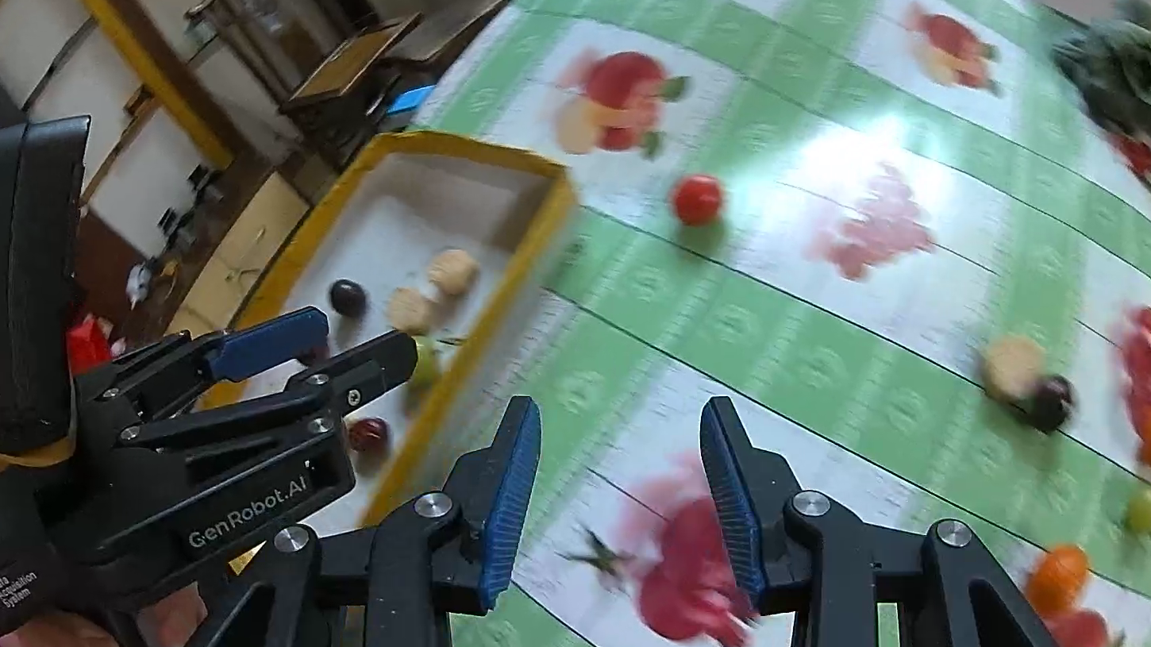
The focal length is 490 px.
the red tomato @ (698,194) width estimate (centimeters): 2.7
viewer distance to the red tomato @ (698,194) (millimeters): 259
